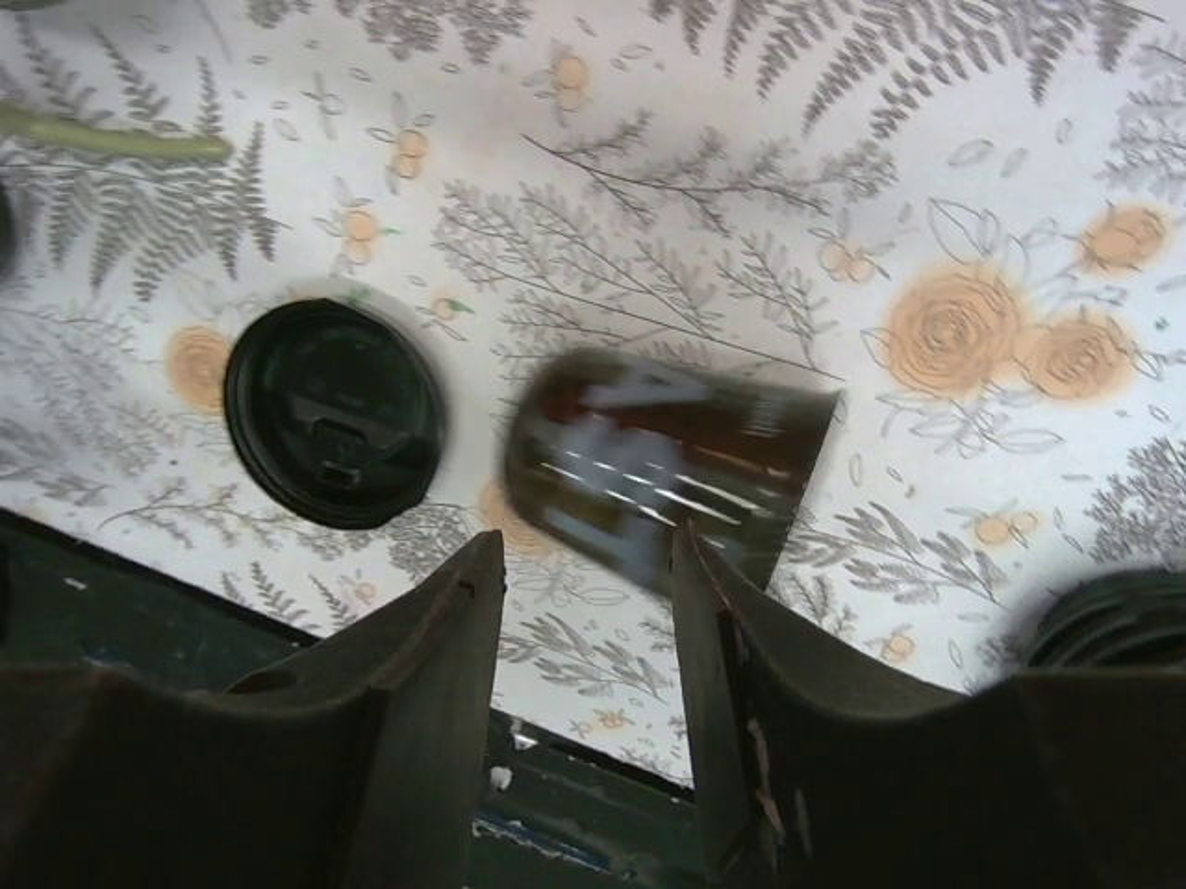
Question: The round black lid at (x=336, y=412): how wide (cm)?
Answer: 9 centimeters.

Question: Distance of the round black lid at (x=336, y=412) from the lens (cm)?
Answer: 29 centimeters.

